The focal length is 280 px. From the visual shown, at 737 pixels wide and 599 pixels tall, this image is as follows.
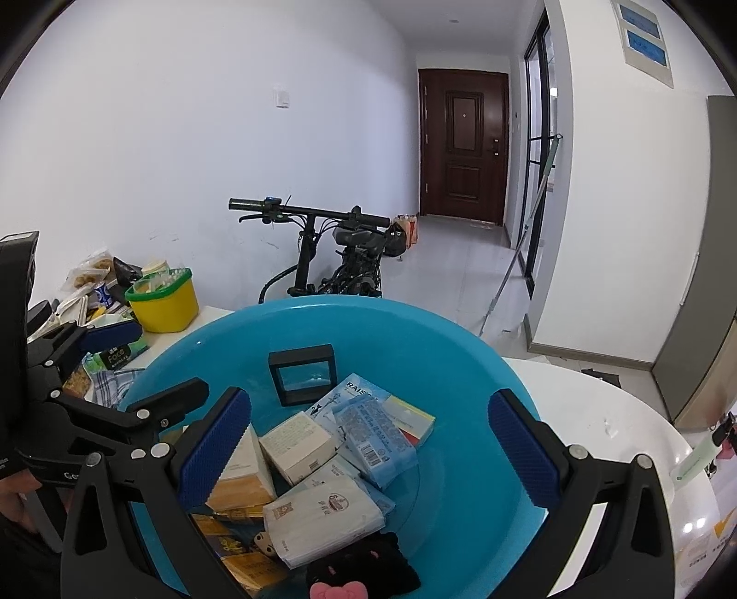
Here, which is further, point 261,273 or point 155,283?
point 261,273

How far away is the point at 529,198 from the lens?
2344mm

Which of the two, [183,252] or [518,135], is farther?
[518,135]

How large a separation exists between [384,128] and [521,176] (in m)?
1.471

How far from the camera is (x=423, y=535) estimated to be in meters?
0.169

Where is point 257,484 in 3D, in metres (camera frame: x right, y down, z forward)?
(-0.078, 0.126, 0.163)

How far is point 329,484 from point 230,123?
1.101 m

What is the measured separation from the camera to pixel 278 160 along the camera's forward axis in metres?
1.088

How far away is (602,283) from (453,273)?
1394 mm

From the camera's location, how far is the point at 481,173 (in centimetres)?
327.9

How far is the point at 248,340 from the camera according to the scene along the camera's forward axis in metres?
0.297

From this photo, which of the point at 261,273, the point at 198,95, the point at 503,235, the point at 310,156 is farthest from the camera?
the point at 503,235

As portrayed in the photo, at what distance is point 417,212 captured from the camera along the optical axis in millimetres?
3851

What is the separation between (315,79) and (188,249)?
1116mm

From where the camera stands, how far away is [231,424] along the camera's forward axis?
8.7cm

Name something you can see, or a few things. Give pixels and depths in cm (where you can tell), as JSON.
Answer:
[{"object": "large blue basin", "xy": [461, 350], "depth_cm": 24.7}, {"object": "white pouch", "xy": [323, 512], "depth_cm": 14.8}, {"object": "plaid cloth", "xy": [108, 385]}, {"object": "pale blue packet", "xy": [373, 433], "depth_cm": 21.7}, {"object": "black square frame box", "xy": [304, 373], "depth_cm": 31.3}, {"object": "black plush", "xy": [364, 572]}]

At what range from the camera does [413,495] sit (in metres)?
0.206

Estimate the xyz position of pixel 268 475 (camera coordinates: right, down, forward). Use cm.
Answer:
(-8.0, 13.7, 19.2)
